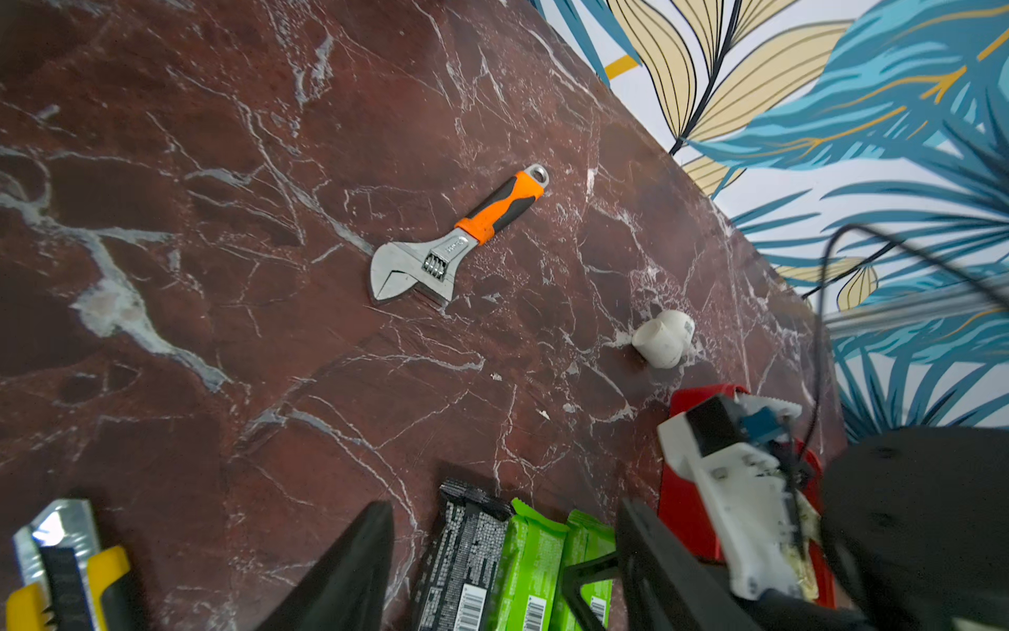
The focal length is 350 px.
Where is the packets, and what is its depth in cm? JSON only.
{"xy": [492, 563], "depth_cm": 20.9}
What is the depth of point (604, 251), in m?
0.37
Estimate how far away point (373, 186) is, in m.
0.24
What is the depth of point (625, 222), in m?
0.40
